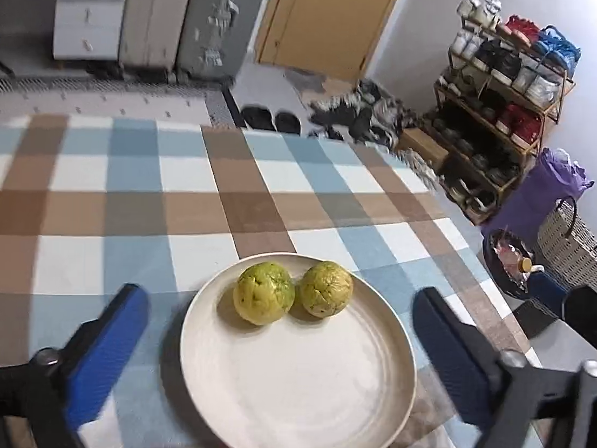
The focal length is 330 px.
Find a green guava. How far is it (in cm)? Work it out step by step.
Location: (265, 287)
Edges: (240, 316), (286, 270)
Span in the image = sqrt((286 - 240)^2 + (316 - 270)^2) = 65 px
True span ≈ 5.5 cm
Distance from the camera = focal length * true span / span in the image = 330 * 5.5 / 65 = 27.9 cm
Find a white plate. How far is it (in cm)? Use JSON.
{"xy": [307, 396], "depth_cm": 25.6}
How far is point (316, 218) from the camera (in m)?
0.45
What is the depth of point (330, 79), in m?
2.86
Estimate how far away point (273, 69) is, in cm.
256.9
